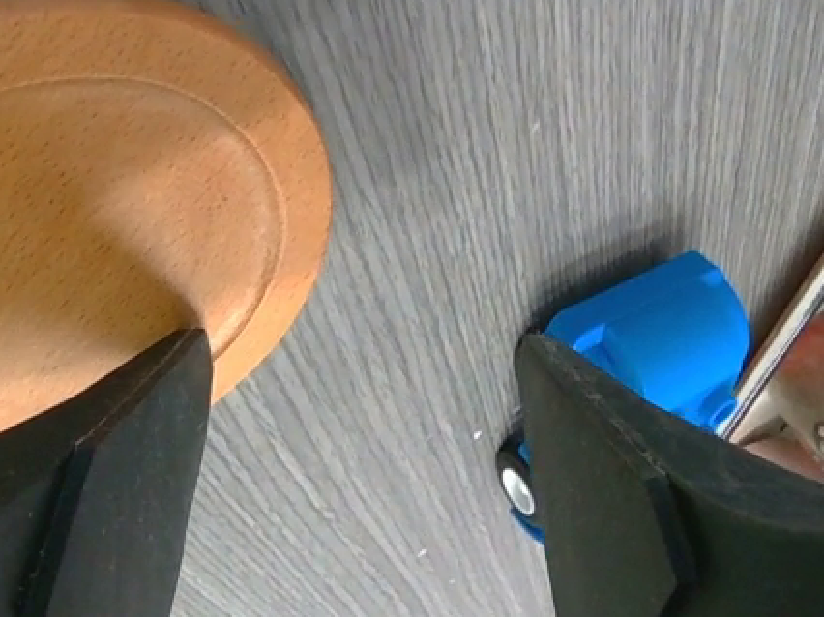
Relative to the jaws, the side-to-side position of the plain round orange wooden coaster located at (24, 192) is 4.5 cm left.
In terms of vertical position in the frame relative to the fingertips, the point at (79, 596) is further down.
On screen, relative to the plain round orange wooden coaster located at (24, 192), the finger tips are lower.
